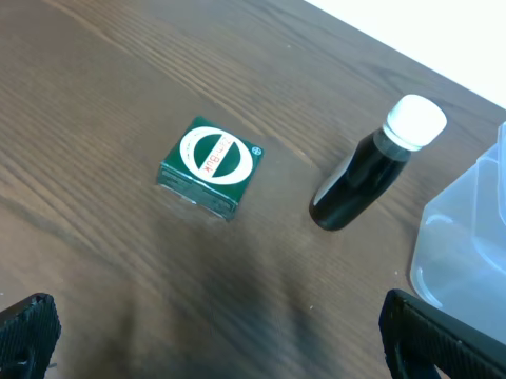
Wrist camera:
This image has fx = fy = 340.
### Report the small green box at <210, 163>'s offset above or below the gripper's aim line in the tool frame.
Down: 0.8 in

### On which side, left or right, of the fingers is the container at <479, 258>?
Right

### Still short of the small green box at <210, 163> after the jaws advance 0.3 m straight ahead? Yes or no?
No

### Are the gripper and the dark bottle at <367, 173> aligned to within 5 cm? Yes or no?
No

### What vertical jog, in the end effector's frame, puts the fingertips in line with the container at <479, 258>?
Down: 2.5 in

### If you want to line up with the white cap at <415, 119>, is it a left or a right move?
Right

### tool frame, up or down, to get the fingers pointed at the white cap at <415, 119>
Up

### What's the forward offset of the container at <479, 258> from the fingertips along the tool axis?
4.2 in

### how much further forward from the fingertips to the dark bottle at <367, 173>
5.6 in

